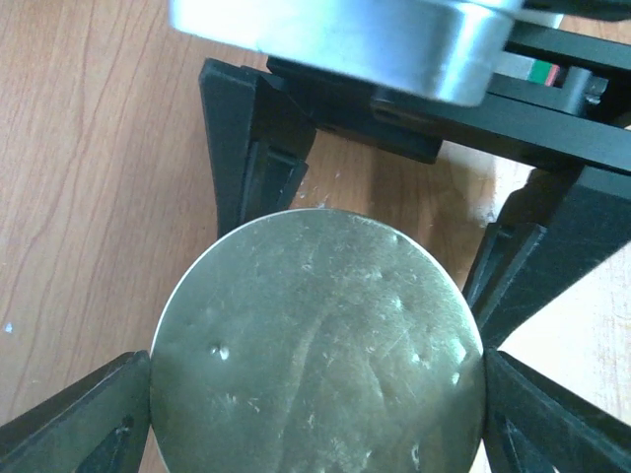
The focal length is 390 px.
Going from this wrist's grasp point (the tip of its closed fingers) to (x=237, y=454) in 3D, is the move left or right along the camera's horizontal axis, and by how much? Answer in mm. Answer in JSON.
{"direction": "left", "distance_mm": 18}

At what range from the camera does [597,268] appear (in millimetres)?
158

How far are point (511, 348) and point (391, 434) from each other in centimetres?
9.0

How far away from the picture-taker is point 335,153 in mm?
175

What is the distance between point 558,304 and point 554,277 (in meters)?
0.074

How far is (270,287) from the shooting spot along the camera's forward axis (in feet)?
0.319

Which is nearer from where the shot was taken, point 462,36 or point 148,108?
point 462,36

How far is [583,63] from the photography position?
88 mm

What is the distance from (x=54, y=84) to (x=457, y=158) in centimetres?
19.9

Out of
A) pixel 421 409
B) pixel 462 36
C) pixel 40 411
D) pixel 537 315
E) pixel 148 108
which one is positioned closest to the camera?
pixel 462 36

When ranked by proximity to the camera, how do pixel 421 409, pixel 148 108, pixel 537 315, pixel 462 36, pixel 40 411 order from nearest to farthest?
pixel 462 36 → pixel 40 411 → pixel 421 409 → pixel 537 315 → pixel 148 108

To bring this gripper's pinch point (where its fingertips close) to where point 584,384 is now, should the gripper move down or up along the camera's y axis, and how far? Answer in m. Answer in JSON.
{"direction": "down", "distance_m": 0.023}

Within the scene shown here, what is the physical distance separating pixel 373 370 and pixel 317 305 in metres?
0.020

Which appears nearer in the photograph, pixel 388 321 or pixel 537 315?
pixel 388 321

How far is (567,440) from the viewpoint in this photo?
0.200 ft

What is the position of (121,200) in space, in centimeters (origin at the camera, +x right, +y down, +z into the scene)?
(-8.7, -1.7, 17.5)

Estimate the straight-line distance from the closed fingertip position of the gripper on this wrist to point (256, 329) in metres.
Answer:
0.019

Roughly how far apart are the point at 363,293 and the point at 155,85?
0.512 ft

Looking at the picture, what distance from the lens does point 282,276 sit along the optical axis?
97mm

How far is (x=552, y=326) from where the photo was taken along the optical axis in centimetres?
15.4

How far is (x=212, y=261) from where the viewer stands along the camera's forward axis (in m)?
0.099

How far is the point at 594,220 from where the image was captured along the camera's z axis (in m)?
0.088

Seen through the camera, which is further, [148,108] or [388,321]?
[148,108]

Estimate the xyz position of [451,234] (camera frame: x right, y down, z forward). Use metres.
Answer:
(0.060, -0.002, 0.165)

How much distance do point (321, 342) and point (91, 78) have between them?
0.595 ft

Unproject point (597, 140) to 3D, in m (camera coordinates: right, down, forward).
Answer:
(0.064, -0.022, 0.085)

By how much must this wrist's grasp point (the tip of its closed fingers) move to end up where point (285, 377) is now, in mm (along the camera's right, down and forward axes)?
(-7, -1, -2)
